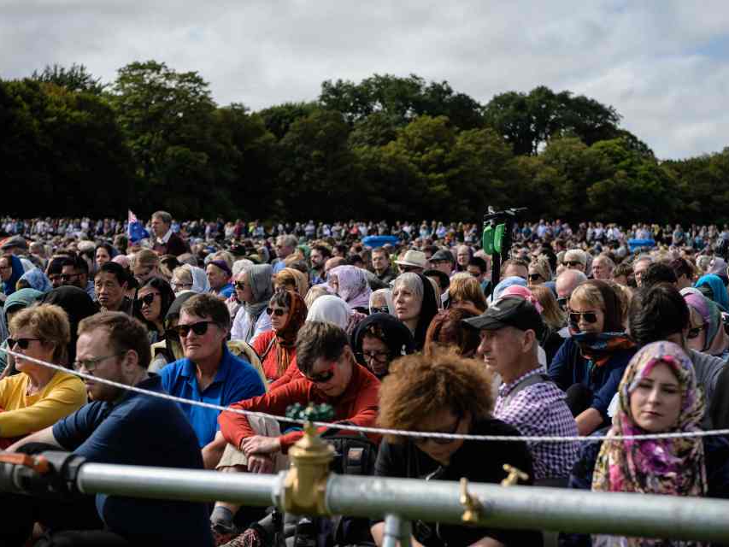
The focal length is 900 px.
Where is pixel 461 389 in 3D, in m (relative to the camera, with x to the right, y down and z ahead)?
(0.38, 0.45, 3.48)

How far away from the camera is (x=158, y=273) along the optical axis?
10233 millimetres

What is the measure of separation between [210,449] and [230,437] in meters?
0.37

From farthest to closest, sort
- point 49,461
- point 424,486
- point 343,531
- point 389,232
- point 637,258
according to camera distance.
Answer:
1. point 389,232
2. point 637,258
3. point 343,531
4. point 49,461
5. point 424,486

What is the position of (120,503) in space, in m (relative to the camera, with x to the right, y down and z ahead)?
(-1.01, 0.95, 3.74)

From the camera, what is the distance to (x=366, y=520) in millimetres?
3887

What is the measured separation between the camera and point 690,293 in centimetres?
660

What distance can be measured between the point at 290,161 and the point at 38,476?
7702 cm

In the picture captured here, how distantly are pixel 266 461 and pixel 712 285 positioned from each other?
680 centimetres

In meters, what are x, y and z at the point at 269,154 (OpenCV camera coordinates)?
(-8.30, -10.43, 78.73)

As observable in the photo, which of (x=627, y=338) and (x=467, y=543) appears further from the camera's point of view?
(x=627, y=338)

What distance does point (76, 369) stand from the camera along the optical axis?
457cm

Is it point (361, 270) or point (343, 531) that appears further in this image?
point (361, 270)

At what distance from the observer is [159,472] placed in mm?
2333

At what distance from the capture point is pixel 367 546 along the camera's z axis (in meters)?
3.87

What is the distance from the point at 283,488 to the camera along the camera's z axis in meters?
2.31

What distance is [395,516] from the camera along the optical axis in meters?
2.18

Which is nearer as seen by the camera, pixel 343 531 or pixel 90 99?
pixel 343 531

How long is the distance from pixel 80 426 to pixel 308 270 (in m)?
8.79

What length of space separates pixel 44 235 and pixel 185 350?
31874 mm

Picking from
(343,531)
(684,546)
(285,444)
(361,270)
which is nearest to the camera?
(684,546)

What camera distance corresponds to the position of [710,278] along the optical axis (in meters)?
10.1

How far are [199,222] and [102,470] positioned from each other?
5784 centimetres
